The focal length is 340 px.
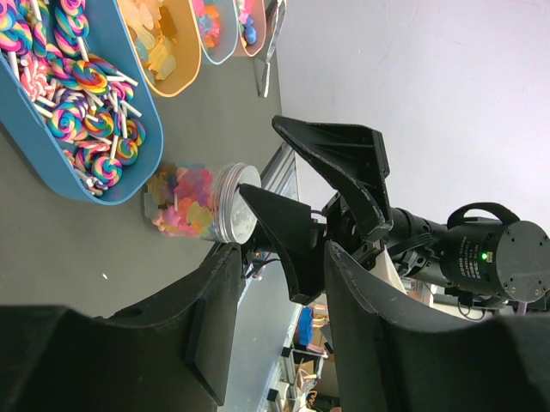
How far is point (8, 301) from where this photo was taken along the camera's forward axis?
23.4cm

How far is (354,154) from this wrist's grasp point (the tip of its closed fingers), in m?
0.142

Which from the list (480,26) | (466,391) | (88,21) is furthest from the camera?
(480,26)

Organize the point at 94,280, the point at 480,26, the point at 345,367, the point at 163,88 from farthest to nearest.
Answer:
the point at 480,26
the point at 163,88
the point at 94,280
the point at 345,367

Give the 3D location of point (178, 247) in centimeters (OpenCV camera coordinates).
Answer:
(-12.9, 5.2, 42.9)

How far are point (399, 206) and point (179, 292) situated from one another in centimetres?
85.9

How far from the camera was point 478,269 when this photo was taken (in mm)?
233

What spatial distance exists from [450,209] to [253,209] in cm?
69.8

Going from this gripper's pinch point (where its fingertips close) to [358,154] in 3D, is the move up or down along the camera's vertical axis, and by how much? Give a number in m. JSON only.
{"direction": "up", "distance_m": 0.060}

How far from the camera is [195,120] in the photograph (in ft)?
1.423

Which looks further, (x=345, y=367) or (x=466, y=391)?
(x=345, y=367)

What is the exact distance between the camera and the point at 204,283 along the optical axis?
0.095 meters

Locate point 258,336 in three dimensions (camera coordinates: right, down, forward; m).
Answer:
(-0.048, 0.294, 0.754)

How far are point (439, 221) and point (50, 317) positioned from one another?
3.093 ft

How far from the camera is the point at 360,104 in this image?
75.5cm

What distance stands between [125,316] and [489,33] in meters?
0.764

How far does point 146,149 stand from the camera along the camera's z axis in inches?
12.17

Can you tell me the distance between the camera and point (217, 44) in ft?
1.384

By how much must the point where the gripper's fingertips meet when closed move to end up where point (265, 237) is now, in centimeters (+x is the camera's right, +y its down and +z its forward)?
(-2.8, 3.8, 48.0)

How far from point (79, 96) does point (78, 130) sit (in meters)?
0.024

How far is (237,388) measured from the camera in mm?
667

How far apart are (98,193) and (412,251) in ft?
0.854

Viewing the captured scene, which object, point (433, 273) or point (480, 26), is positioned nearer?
point (433, 273)

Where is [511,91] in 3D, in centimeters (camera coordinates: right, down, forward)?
(45.7, -22.7, 65.3)

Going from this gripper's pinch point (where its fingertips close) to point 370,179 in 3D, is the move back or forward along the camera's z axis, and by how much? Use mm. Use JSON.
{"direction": "forward", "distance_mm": 98}

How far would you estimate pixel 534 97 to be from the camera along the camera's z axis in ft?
2.126

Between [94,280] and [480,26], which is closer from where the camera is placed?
[94,280]
